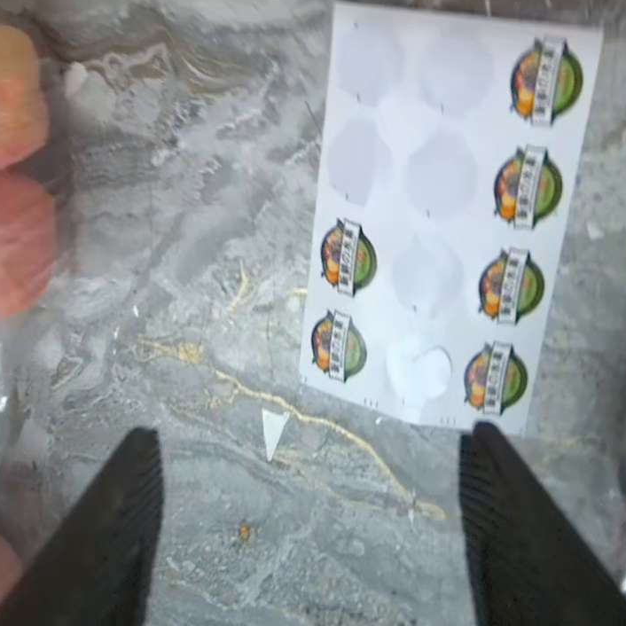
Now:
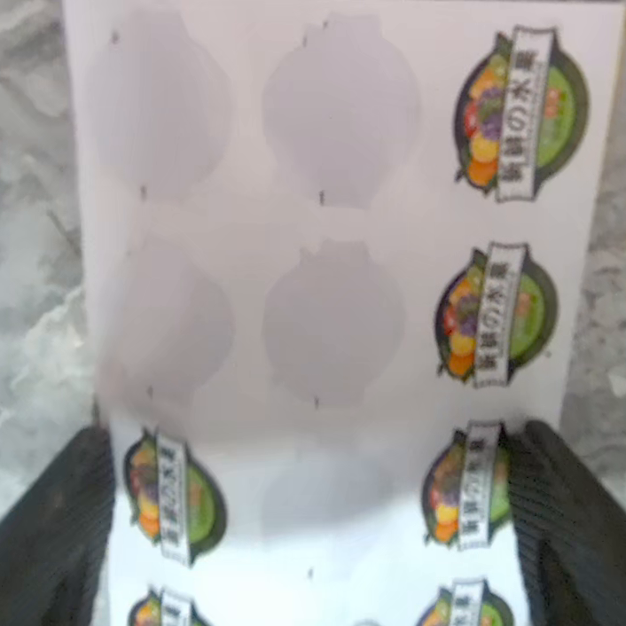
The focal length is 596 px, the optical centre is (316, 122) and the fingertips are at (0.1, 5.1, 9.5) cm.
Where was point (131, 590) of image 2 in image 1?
[317, 314]
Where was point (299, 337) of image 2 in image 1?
[423, 179]
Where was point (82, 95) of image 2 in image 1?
[336, 50]
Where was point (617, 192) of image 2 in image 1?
[595, 122]
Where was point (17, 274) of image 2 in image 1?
[285, 131]
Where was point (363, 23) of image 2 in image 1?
[470, 28]
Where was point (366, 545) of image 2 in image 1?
[445, 302]
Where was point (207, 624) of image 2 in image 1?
[357, 332]
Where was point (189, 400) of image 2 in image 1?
[364, 205]
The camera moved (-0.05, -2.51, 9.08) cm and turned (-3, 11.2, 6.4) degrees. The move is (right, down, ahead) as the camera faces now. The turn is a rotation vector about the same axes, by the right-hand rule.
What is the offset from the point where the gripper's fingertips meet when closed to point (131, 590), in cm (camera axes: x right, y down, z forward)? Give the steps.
Same point in image 1: (317, 314)
Lens distortion: small
With the camera's turn undone = (317, 314) rotated by (3, -11.2, -6.4) degrees = (220, 288)
Shift in y = 288 - 590 = -302 px
Pixels from centre = 288 - 122 = 166 px
Depth = (focal length * move down - pixels from centre * move ahead) / shift = (596 * (-2.51) - 166 * 9.08) / (-302) = (-1495.96 - 1507.28) / (-302) = -3003.24 / (-302) = 9.9 cm
Right of the camera ~ -3.1 cm
Down from the camera ~ 7.2 cm
Offset = (right, down, depth) - fingertips = (-3.1, 7.2, 9.9) - (0.1, 5.1, 9.5) = (-3.2, 2.1, 0.4) cm
Is that point where the fingertips would close? no
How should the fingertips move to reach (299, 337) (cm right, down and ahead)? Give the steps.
Same point in image 1: (423, 179)
Lens distortion: small
With the camera's turn undone = (423, 179) rotated by (3, -11.2, -6.4) degrees = (309, 141)
Shift in y = 141 - 337 = -196 px
Pixels from centre = 141 - 122 = 19 px
Depth = (focal length * move down - pixels from centre * move ahead) / shift = (596 * (-2.51) - 19 * 9.08) / (-196) = (-1495.96 - 172.52) / (-196) = -1668.48 / (-196) = 8.5 cm
Right of the camera ~ -0.2 cm
Down from the camera ~ 2.9 cm
Offset = (right, down, depth) - fingertips = (-0.2, 2.9, 8.5) - (0.1, 5.1, 9.5) = (-0.3, -2.2, -1.0) cm
Is that point where the fingertips would close? no
